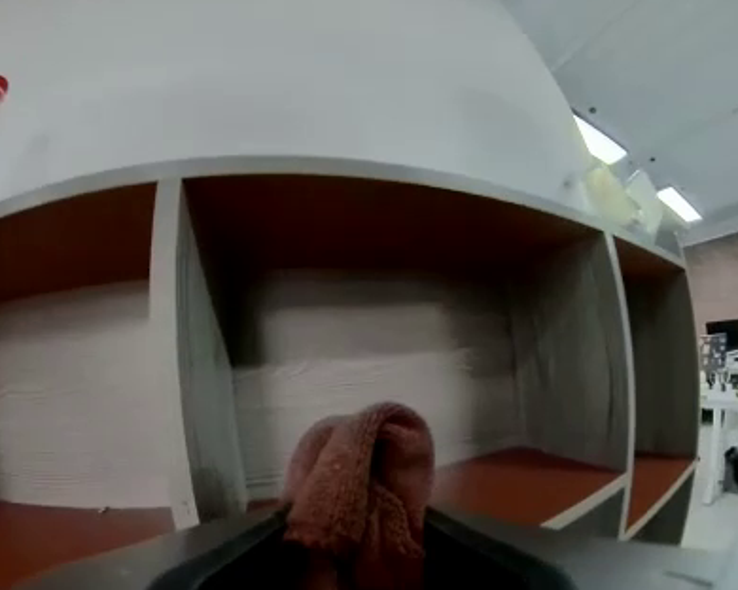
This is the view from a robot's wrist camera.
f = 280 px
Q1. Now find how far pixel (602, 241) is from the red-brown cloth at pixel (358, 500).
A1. 0.276 m

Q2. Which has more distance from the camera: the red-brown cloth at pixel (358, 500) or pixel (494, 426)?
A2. pixel (494, 426)

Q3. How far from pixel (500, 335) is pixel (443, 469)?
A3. 0.162 m

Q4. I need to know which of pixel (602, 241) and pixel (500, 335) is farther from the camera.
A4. pixel (500, 335)

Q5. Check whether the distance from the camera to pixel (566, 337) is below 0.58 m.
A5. yes

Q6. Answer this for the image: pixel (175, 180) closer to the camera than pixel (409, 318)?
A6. yes

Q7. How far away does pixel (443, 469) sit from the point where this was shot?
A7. 0.237 m

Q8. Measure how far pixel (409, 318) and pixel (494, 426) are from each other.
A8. 0.155 m

